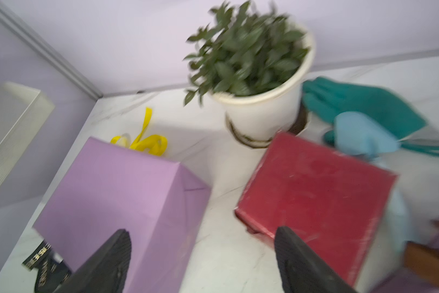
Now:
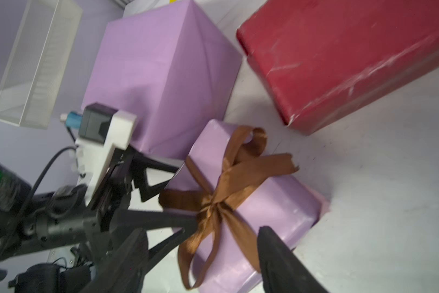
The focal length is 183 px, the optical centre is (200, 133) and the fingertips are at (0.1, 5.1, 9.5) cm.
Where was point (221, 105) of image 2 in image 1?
[193, 236]
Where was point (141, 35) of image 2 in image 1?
[127, 174]
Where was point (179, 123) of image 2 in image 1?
[157, 271]
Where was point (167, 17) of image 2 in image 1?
[154, 170]
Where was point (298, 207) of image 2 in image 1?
out of view
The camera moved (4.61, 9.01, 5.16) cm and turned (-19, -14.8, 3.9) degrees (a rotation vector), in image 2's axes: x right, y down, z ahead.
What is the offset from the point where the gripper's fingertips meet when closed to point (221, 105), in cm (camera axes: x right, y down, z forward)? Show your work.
Match in image 1: (193, 236)
Lens distortion: small, but non-square pixels can throw off triangulation
Estimated depth: about 27.8 cm
Right of the camera: about 3.3 cm
Down from the camera: about -3.9 cm
From the fingertips = (right, down, depth) - fingertips = (3.3, -3.9, 27.8) - (0.1, 5.1, 9.5) = (3.2, -9.0, 18.3) cm
If I closed now, would that point be between the fingertips? no
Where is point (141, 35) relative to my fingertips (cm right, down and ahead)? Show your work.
Match in image 1: (127, 174)
Lens distortion: small, but non-square pixels can throw off triangulation
Estimated depth: about 24.8 cm
Right of the camera: about -8.0 cm
Down from the camera: about -12.3 cm
From the fingertips = (right, down, depth) - fingertips = (-8.0, -12.3, 24.8) - (0.1, 5.1, 9.5) = (-8.1, -17.4, 15.3) cm
If I closed now, would that point be between the fingertips? no
